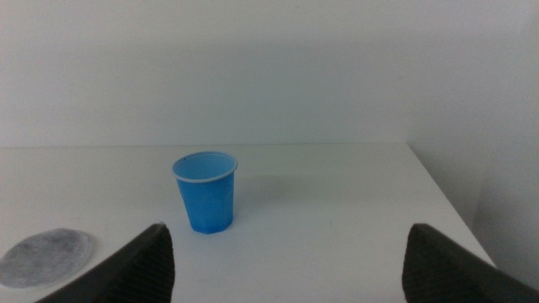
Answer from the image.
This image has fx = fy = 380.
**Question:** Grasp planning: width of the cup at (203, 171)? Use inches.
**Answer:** 2 inches

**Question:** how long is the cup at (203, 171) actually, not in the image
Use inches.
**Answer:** 4 inches

